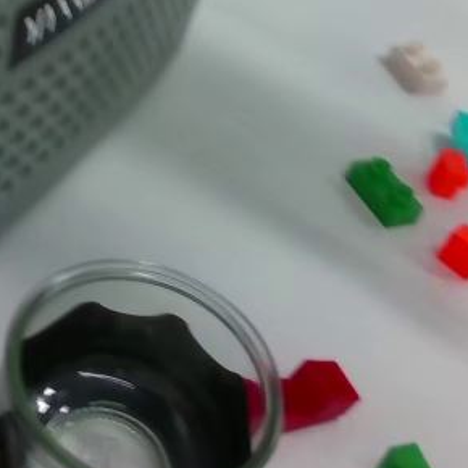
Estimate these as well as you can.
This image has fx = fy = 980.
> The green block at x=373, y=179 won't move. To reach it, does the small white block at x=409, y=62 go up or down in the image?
down
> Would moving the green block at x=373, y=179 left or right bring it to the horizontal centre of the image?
left
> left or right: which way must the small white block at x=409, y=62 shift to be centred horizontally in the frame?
left
